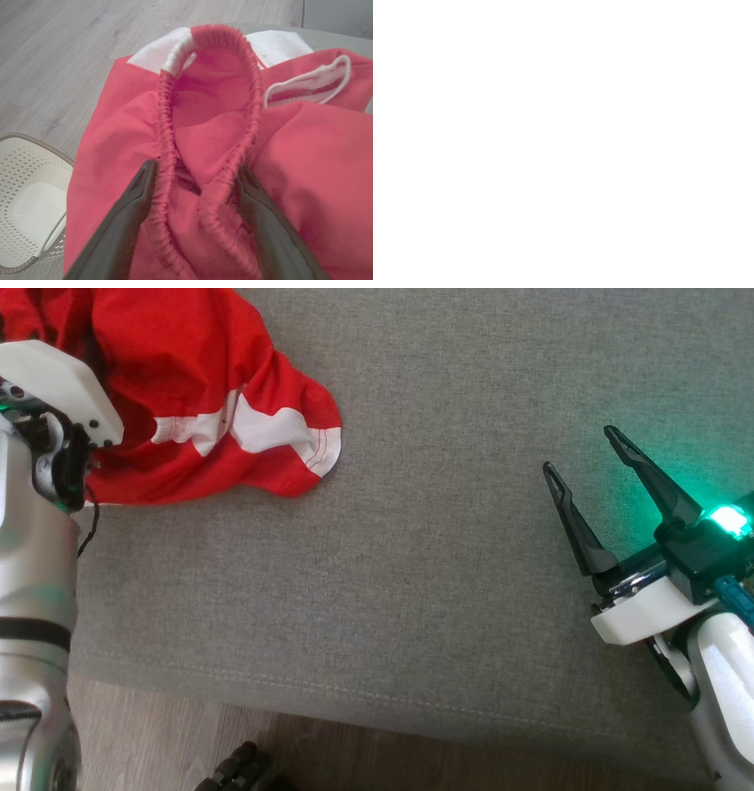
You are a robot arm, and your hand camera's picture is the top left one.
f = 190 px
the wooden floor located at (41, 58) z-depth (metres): 0.859
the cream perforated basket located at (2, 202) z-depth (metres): 0.498
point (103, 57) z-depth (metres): 0.816
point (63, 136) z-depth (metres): 0.659
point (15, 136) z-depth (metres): 0.459
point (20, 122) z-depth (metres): 0.706
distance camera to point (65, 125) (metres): 0.680
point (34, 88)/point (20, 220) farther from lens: point (34, 88)
